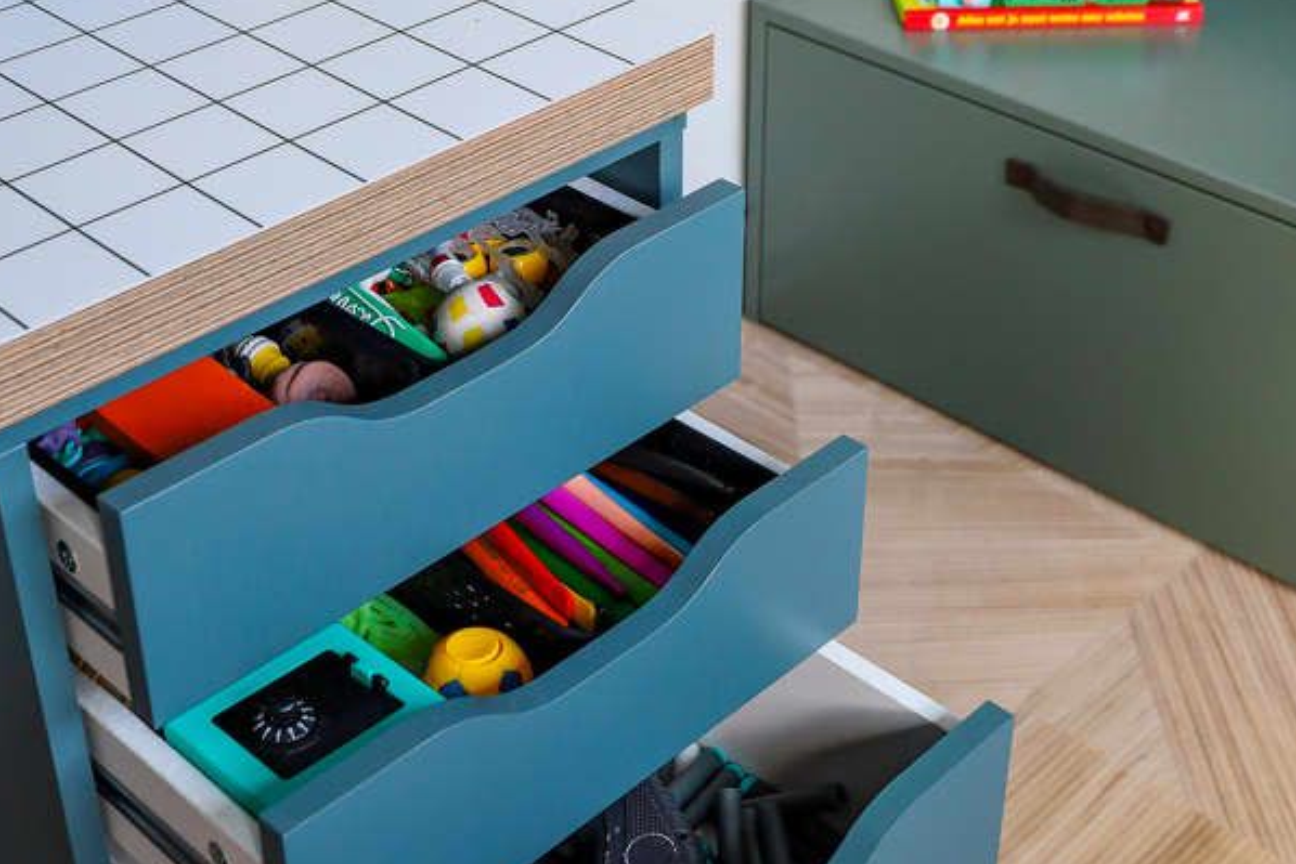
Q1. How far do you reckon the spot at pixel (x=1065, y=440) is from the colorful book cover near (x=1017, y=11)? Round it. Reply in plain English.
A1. It comes to 0.4 meters.

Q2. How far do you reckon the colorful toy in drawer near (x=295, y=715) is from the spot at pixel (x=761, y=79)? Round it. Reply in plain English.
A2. It comes to 1.1 meters.

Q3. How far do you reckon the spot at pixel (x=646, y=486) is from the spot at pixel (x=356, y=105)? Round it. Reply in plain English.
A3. It comes to 0.3 meters.

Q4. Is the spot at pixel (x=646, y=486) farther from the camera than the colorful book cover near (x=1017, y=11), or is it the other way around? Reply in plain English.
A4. The colorful book cover near (x=1017, y=11) is further away.

